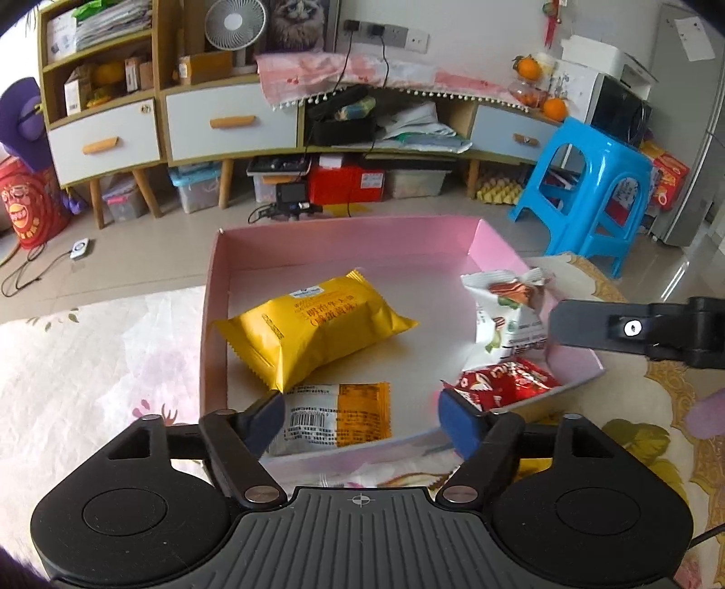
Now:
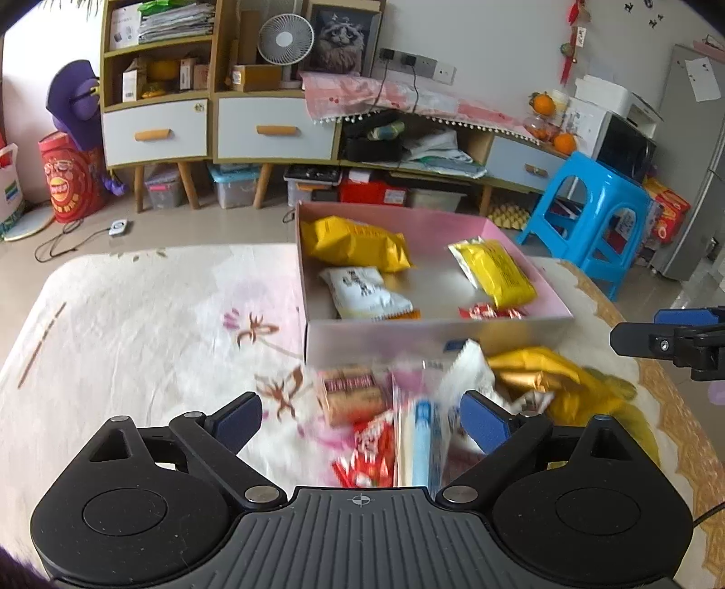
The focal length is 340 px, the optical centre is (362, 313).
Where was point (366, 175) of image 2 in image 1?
[338, 159]
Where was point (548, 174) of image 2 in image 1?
[540, 143]
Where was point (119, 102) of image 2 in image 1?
[63, 116]
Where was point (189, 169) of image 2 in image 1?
[145, 175]
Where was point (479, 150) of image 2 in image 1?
[462, 121]
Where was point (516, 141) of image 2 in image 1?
[502, 109]
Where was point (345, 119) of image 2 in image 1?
[308, 101]
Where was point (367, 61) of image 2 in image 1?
[329, 36]
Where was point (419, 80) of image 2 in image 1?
[389, 50]
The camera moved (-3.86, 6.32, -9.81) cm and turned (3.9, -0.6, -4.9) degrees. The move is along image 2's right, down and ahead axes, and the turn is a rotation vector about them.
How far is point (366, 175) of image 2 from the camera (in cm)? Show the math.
Match in image 1: (338, 159)
Lens distortion: too large to triangulate
Depth by eye ~ 107.9 cm
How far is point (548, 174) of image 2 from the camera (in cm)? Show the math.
Match in image 1: (540, 143)
Lens distortion: too large to triangulate
Depth by eye ~ 114.6 cm
